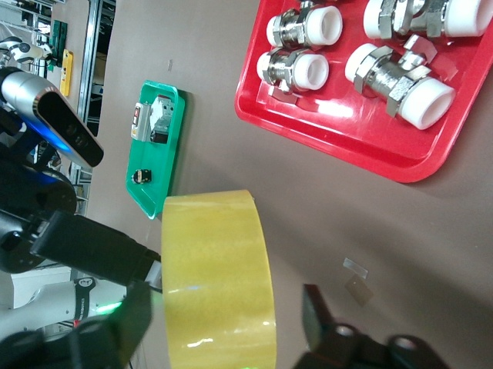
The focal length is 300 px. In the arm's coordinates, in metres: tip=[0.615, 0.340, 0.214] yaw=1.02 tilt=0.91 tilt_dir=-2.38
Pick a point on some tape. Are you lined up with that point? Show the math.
Tape: pixel (216, 277)
Spot straight below the gripper: (404, 253)
Error right in the image ≈ 0.020 m (measured parallel to the ground, though from here the point appears left of the landing spot)
Error up in the image ≈ 0.015 m (measured parallel to the ground, though from here the point appears below the landing spot)
Image right, in the arm's axes = (cos(yaw), sin(yaw)) = (cos(1.02), sin(1.02)) = (0.523, 0.852)
Image up, in the arm's axes = (-sin(yaw), cos(yaw)) = (-0.852, 0.523)
Move = error right × image right + error up × image up = 0.020 × (0.523, 0.852) + 0.015 × (-0.852, 0.523) = (-0.002, 0.025) m
New position = tip + move = (0.615, 0.340) + (-0.002, 0.025) = (0.613, 0.365) m
Distance to move = √((-0.002)² + 0.025²) = 0.025 m
Lined up (within 0.02 m)? 0.025 ≥ 0.02, so no
